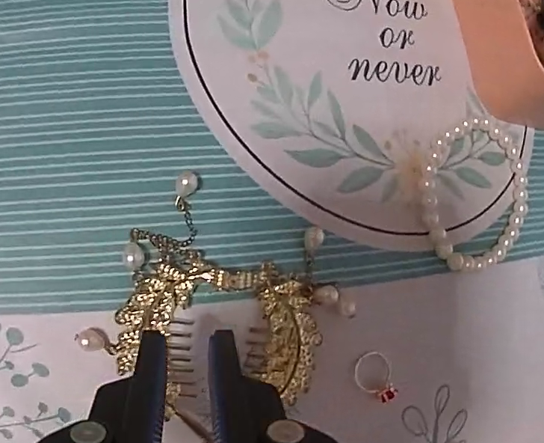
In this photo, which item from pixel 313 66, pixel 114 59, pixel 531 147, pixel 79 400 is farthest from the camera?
pixel 531 147

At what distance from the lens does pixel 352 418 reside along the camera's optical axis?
0.17m

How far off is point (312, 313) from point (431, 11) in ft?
0.56

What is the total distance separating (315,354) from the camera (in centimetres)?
17.2

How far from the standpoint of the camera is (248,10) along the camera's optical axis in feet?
0.61

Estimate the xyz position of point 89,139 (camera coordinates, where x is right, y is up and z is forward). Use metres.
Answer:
(-0.067, 0.031, 0.159)

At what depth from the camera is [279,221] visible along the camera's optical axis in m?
0.17

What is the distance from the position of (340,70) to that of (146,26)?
0.280ft

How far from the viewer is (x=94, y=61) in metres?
0.16

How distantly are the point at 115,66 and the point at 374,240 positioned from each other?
12.5 centimetres

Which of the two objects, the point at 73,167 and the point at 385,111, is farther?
the point at 385,111

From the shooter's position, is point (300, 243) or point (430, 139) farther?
point (430, 139)

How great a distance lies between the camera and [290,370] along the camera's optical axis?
166 millimetres

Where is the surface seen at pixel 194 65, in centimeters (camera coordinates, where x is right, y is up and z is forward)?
(-3.0, 6.3, 17.5)

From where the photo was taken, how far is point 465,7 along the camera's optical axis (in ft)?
0.71

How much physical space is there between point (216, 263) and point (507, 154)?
0.16 meters

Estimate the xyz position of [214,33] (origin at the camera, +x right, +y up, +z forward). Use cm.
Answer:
(-2.2, 7.9, 18.0)

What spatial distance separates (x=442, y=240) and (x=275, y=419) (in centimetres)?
12.8

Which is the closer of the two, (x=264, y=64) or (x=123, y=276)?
(x=123, y=276)

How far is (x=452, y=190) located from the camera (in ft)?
0.66

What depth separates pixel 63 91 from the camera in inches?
6.25

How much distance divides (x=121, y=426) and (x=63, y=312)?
0.260 ft

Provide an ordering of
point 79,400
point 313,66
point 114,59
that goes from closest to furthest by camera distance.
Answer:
point 79,400 → point 114,59 → point 313,66
